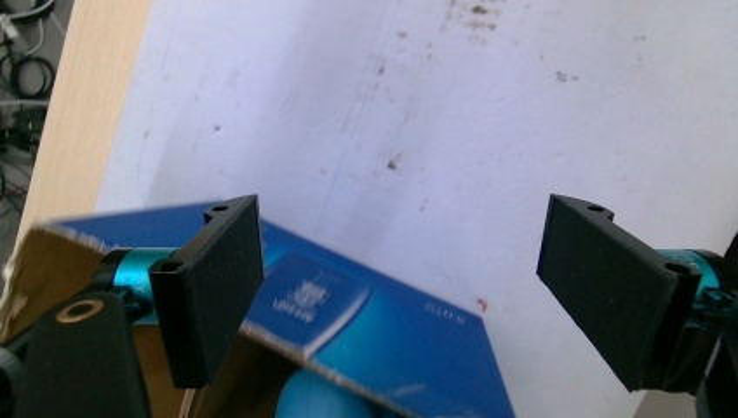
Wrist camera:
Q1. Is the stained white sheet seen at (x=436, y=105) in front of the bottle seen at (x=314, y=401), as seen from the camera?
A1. No.

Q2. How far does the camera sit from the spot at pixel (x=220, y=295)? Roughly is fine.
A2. 8 centimeters.

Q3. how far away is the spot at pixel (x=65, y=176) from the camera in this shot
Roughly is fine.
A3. 37 centimeters.

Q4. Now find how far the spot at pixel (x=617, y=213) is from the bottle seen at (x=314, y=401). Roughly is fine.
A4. 26 centimeters.

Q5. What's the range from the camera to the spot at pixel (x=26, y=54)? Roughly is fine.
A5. 103 centimeters.

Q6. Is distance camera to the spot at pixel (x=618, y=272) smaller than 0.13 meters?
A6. Yes.

